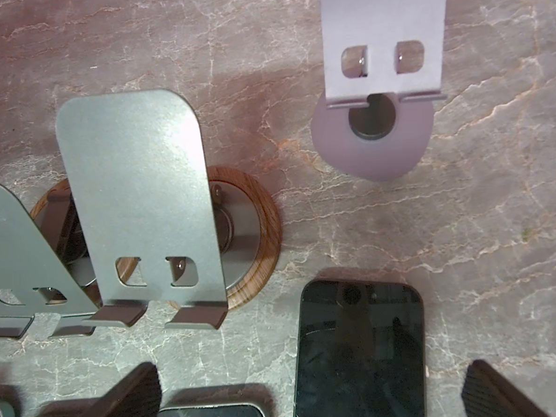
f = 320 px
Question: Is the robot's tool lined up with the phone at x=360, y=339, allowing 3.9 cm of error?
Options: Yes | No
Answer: No

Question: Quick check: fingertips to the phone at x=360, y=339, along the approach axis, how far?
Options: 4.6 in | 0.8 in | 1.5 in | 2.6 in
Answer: 2.6 in

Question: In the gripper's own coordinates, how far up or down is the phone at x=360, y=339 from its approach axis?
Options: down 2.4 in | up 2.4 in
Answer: down 2.4 in

